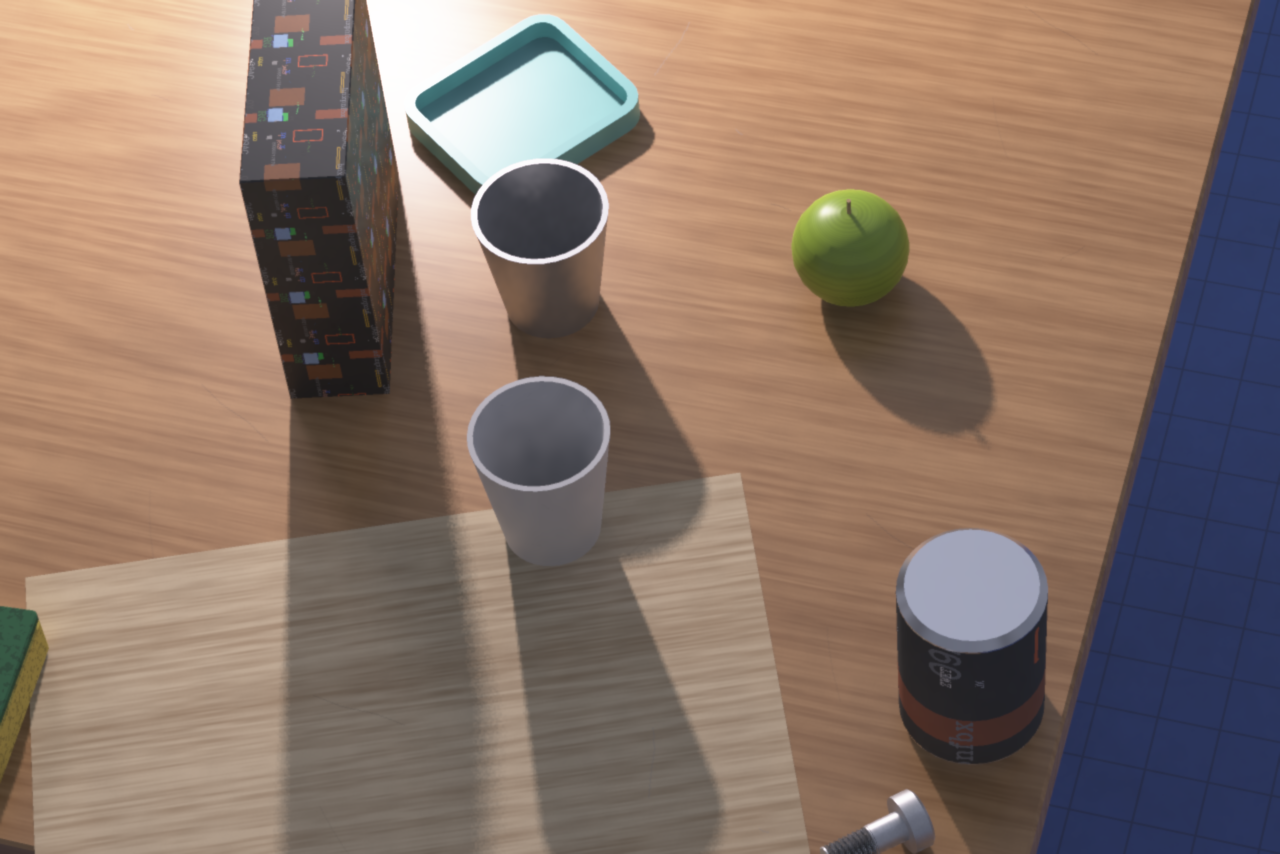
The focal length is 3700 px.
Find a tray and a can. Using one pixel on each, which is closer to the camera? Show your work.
Tray: at (522, 102), depth ≈ 215.9 cm
Can: at (971, 645), depth ≈ 178.2 cm
Comparison: 178.2 < 215.9
Answer: can
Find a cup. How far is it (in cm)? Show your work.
Pixel: (543, 452)
Edge pixels: (538, 377), (538, 564)
Size in pixels = 564 - 377 = 187 px
Actual size ≈ 10.0 cm
Depth = focal length · actual size / size in pixels = 3700 · 10.0 / 187 = 197.9 cm
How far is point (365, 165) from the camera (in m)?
1.978
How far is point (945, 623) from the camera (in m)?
1.789
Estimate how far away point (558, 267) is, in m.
1.992
